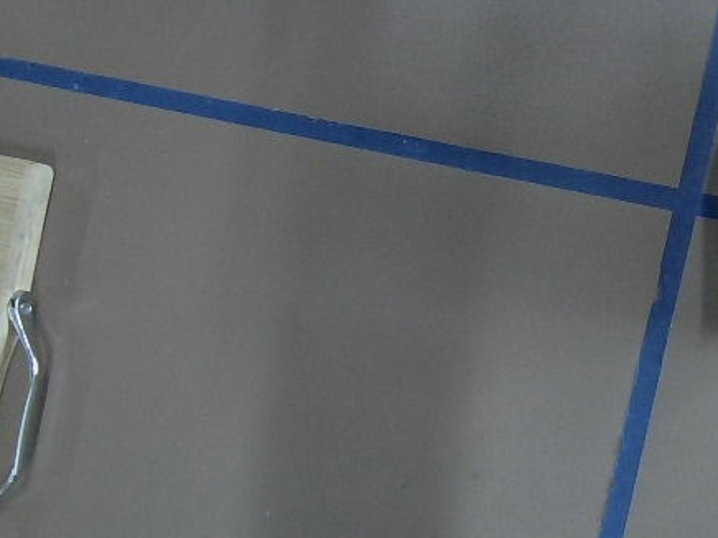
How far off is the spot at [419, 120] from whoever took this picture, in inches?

Somewhere near 13.5 inches.

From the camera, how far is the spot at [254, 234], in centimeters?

The spot at [254, 234] sits about 35.7 centimeters away.

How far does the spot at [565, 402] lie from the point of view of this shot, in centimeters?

Depth: 33.3 centimeters.

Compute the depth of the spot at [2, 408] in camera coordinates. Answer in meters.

That's 0.376 meters.

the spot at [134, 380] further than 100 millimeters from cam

yes

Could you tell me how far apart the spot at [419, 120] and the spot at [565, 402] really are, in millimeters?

141 millimeters or so.

